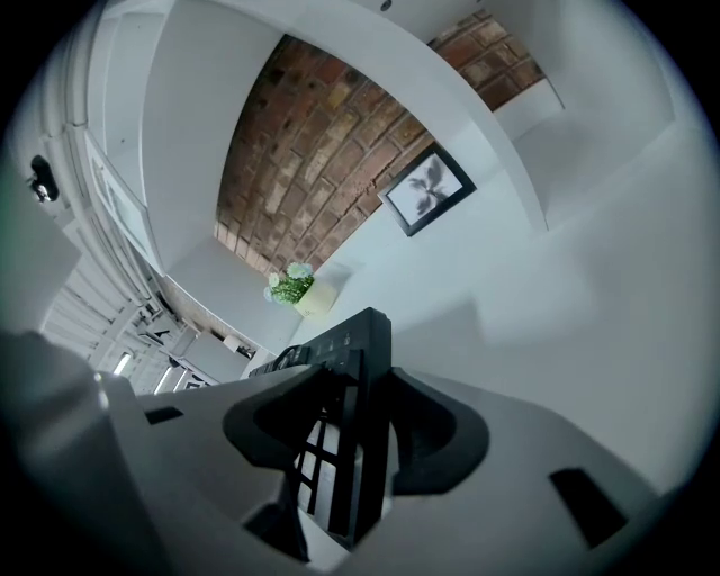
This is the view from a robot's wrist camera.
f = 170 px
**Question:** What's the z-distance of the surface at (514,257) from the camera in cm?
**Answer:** roughly 13cm

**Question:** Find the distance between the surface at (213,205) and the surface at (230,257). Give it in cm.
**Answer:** roughly 21cm

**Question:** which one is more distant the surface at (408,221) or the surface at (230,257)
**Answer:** the surface at (230,257)

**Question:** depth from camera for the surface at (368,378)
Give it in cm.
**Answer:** roughly 9cm

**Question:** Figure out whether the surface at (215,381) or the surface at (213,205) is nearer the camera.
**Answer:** the surface at (213,205)

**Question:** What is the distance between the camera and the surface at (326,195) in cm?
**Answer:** roughly 43cm

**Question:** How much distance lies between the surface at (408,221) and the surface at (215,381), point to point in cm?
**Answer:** roughly 285cm

